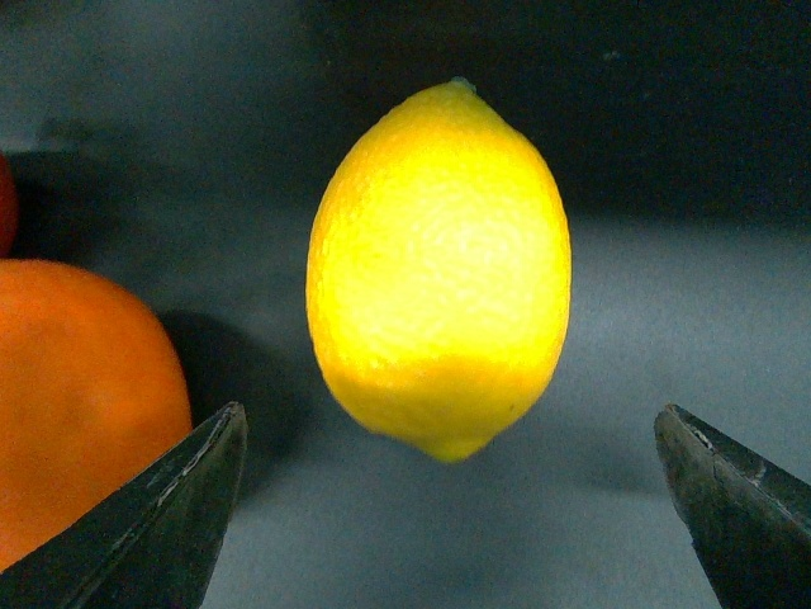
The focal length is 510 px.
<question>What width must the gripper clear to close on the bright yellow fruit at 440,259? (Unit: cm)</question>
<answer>About 6.8 cm across.</answer>
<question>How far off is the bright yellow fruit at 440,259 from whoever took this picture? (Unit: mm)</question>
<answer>Roughly 95 mm from the viewpoint.</answer>
